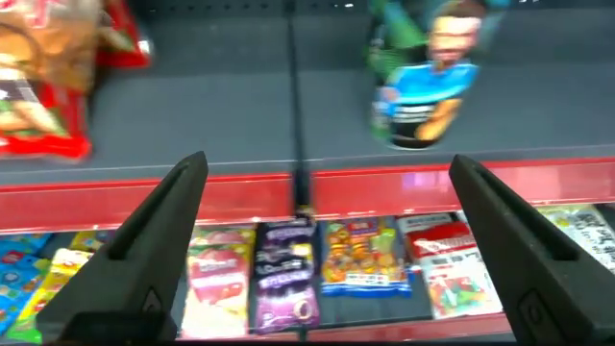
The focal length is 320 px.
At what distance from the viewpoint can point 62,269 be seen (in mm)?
591

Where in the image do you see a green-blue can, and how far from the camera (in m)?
[423, 86], 0.210 m

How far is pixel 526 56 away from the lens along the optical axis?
361mm

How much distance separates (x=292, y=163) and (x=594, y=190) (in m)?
0.236

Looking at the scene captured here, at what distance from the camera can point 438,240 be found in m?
0.615

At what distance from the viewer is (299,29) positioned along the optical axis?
0.405m

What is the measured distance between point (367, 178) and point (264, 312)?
1.337 ft

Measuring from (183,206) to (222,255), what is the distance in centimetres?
51.6

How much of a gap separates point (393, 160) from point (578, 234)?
64.6cm

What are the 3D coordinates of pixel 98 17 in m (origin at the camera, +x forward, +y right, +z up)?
(0.288, -0.191, 0.150)

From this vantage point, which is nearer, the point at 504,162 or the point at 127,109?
the point at 504,162

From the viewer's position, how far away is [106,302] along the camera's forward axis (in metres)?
0.068

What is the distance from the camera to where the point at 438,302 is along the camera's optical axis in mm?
574

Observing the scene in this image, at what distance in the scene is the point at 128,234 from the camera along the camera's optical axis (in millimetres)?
86

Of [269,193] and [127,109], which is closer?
[269,193]

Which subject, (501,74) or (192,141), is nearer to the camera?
(192,141)

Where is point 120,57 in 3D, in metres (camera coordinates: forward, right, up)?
(0.340, -0.201, 0.134)

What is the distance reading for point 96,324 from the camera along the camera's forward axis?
0.064 metres
